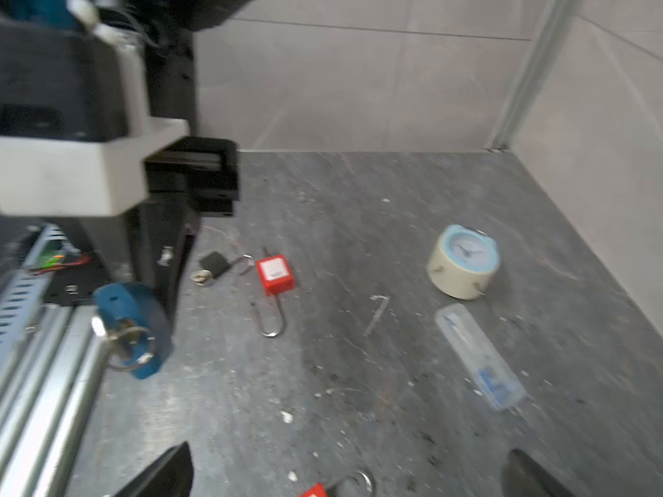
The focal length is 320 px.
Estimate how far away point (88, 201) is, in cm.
9.5
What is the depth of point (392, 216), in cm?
54.4
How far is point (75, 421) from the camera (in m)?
0.317
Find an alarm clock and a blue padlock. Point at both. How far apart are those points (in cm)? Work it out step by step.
Alarm clock: at (463, 264), depth ≈ 41.5 cm
Blue padlock: at (131, 313), depth ≈ 13.1 cm
Difference in the image plane ≈ 24.1 cm
Depth difference = 41.5 - 13.1 = 28.4 cm
Straight-line distance = sqrt(difference in the image plane^2 + depth difference^2) = sqrt(24.1^2 + 28.4^2) = 37.2 cm
